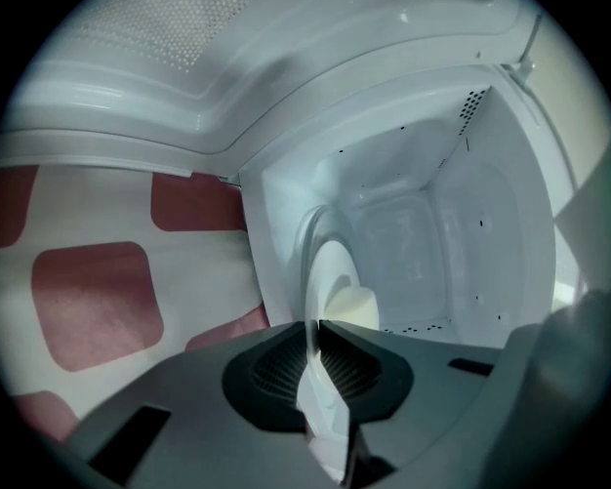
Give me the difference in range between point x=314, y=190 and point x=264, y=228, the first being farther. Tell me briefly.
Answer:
About 5.9 centimetres.
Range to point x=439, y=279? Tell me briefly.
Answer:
Estimated at 22.4 centimetres.
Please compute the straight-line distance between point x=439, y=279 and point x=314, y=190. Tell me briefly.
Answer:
Roughly 29.0 centimetres.
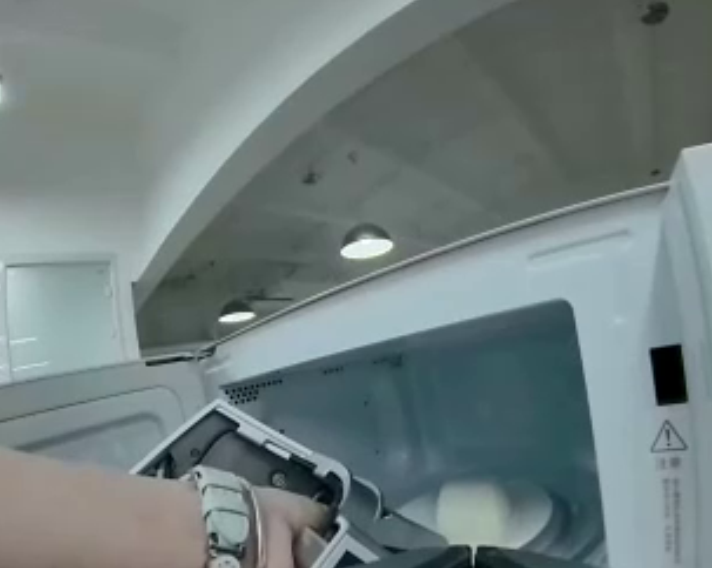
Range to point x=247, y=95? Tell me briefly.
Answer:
Estimated at 186.5 centimetres.
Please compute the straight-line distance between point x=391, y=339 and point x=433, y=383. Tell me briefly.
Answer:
Roughly 29.2 centimetres.
